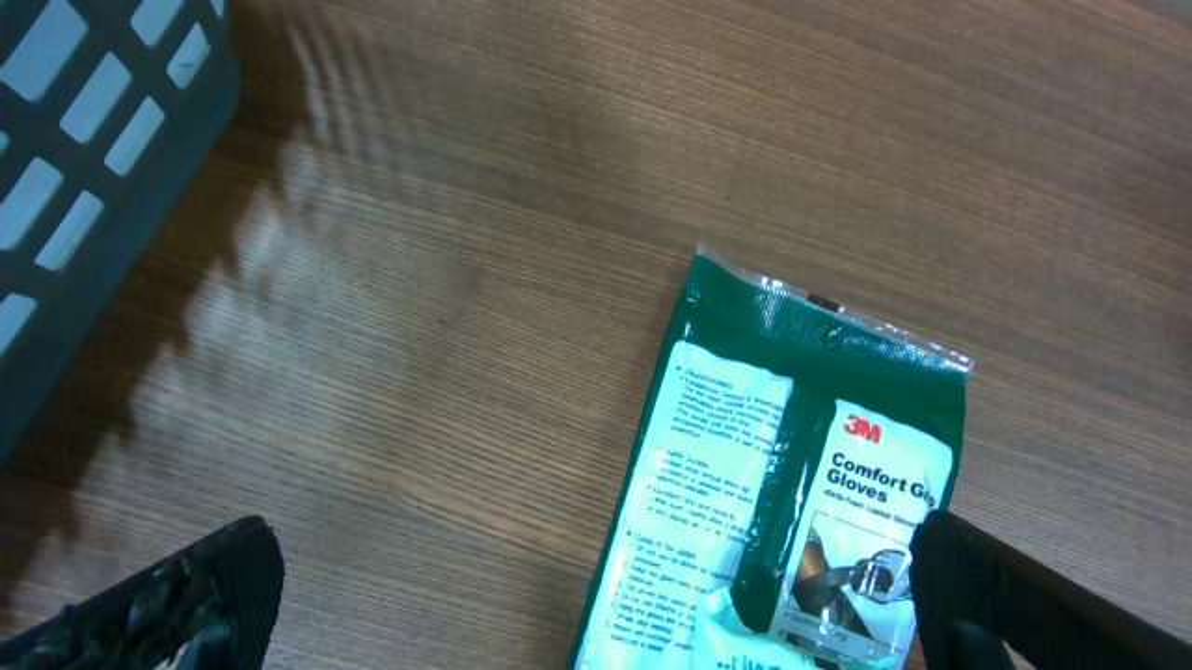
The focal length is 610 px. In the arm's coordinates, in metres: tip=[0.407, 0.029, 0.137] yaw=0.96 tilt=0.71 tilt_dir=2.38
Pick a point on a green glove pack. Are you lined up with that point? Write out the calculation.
Green glove pack: at (796, 458)
Going straight down, the gripper lands at: (545, 510)
Gap right in the picture: about 0.098 m
Gap up in the picture: about 0.021 m
Picture right, in the arm's axes = (cos(yaw), sin(yaw)) = (cos(0.96), sin(0.96)) = (0.574, 0.819)
Picture up, in the arm's axes = (-sin(yaw), cos(yaw)) = (-0.819, 0.574)
Move = gap right * picture right + gap up * picture up = 0.098 * (0.574, 0.819) + 0.021 * (-0.819, 0.574) = (0.039, 0.092) m
Goal = tip + move = (0.407, 0.029) + (0.039, 0.092) = (0.446, 0.121) m
Length of the move = sqrt(0.039^2 + 0.092^2) = 0.100 m
Lined up (within 0.02 m)? 0.100 >= 0.02, so no
